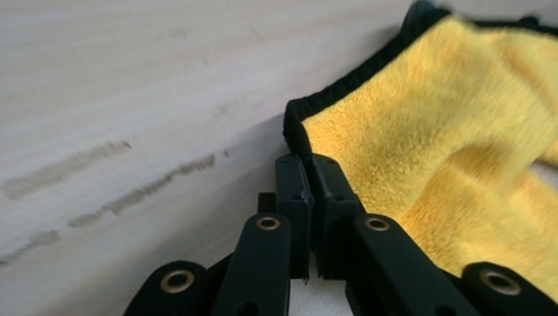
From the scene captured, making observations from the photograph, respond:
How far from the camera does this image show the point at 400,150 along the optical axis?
5.85 inches

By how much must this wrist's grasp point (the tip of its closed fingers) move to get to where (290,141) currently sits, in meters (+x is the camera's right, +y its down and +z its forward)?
(-0.004, -0.015, 0.022)

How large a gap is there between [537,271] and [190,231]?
0.537 feet

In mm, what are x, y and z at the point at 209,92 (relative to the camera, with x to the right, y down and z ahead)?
(-36, -34, 150)

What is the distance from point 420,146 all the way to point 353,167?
39 mm

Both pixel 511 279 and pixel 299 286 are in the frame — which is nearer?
pixel 511 279

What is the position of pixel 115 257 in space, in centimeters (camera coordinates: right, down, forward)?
(-6.1, 3.7, 10.5)

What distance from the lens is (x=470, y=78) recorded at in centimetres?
17.8

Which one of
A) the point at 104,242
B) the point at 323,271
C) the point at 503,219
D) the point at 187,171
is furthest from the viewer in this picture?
the point at 503,219

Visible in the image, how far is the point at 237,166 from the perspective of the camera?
0.135 m

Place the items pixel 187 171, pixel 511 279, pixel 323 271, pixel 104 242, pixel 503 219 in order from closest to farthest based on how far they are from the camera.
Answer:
pixel 511 279, pixel 323 271, pixel 104 242, pixel 187 171, pixel 503 219

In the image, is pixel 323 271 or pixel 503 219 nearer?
pixel 323 271

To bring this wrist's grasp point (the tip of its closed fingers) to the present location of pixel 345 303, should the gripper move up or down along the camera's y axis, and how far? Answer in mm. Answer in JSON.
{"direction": "down", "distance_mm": 54}

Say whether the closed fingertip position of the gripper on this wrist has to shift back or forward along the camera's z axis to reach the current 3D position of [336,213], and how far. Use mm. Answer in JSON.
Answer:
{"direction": "back", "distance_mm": 36}

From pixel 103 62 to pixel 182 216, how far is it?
8.9 centimetres

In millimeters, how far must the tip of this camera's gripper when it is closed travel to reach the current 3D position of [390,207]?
44

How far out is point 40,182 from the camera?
0.110 meters

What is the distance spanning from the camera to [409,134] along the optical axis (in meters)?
0.158

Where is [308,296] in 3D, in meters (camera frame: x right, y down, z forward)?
(0.012, 0.057, 0.117)

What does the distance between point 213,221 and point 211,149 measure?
0.035 meters

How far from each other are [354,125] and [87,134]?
132 millimetres

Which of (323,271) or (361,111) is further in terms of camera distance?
(361,111)

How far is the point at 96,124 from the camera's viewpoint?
0.414 ft

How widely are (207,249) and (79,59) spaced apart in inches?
4.40

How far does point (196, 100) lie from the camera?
0.479 feet

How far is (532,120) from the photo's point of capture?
167mm

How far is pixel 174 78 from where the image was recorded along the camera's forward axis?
0.149 metres
